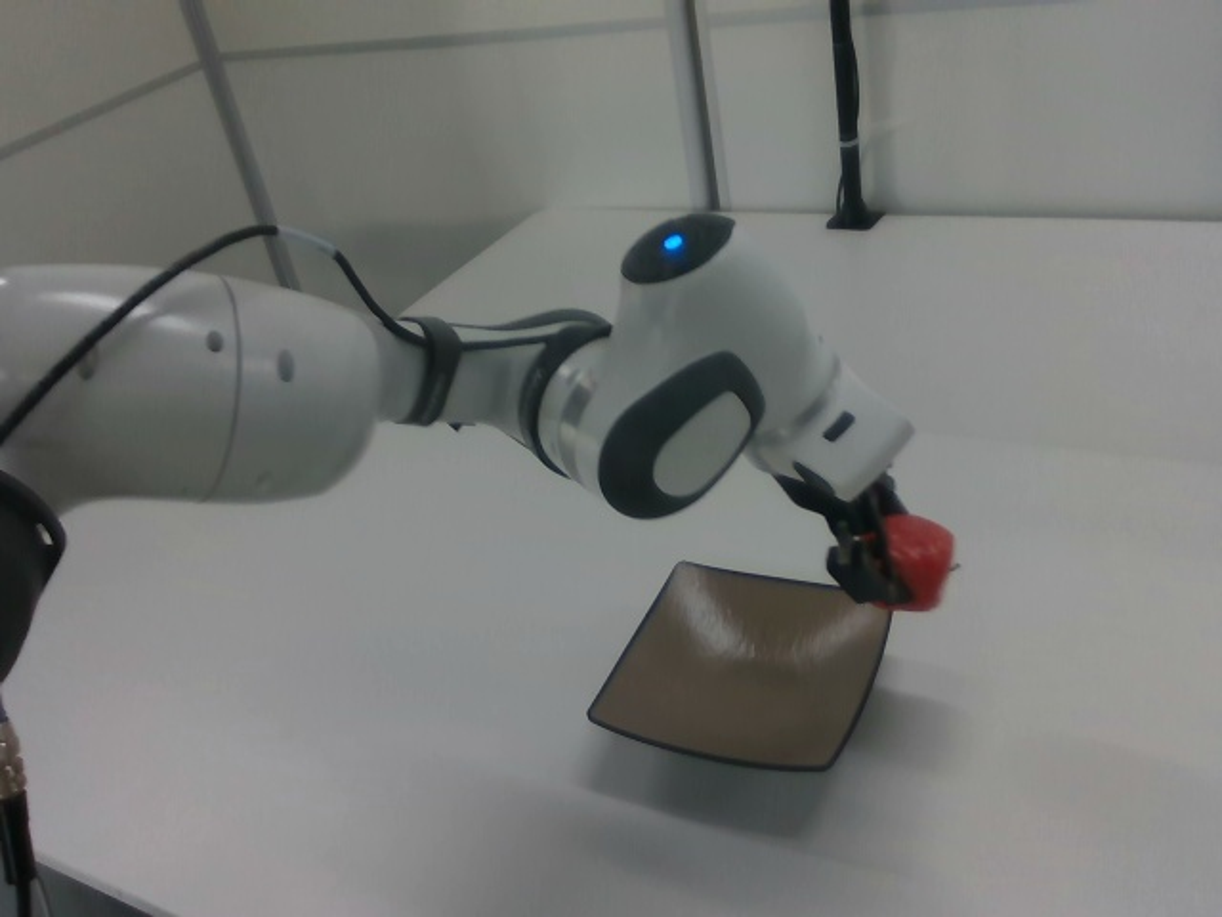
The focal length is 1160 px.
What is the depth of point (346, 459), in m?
0.564
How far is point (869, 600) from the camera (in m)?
0.819
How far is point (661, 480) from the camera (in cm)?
66.3
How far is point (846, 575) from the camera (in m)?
0.792
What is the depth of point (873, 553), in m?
0.823
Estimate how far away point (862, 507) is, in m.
0.808
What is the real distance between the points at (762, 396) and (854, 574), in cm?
16.6
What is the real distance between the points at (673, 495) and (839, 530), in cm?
18.1
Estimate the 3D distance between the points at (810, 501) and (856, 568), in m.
0.054
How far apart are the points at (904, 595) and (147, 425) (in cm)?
55.6
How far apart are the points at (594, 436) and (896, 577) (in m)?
0.290
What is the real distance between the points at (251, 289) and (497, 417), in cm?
23.1
